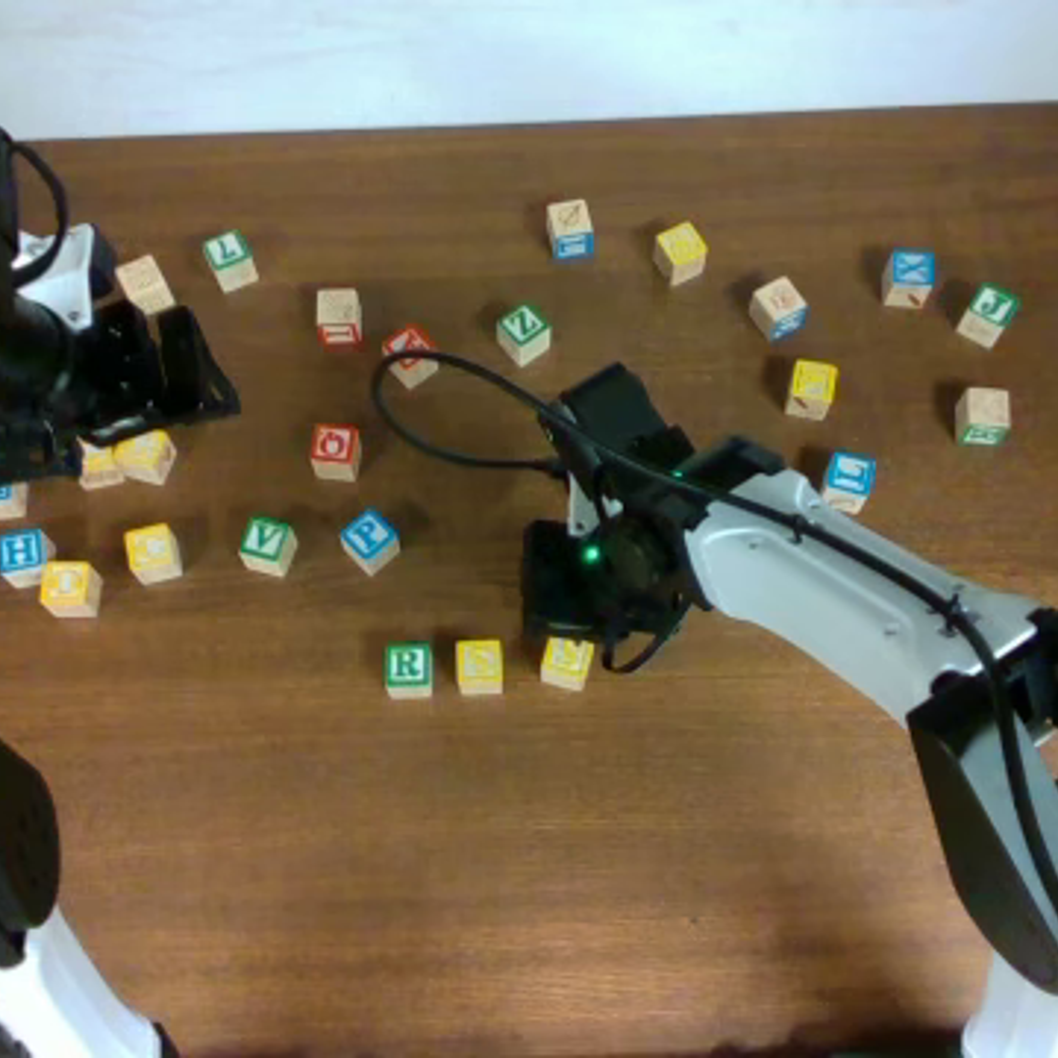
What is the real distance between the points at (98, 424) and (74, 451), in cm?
11.2
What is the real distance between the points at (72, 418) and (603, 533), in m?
0.300
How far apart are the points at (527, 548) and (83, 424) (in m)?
0.266
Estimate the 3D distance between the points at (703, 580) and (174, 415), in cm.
29.7
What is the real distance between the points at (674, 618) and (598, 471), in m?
0.142
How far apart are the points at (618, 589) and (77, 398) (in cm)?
31.3
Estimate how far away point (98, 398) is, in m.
0.710
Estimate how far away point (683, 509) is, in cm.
64.3
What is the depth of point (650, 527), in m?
0.673
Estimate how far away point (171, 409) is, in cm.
72.4
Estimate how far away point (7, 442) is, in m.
0.722
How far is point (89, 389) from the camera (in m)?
0.701
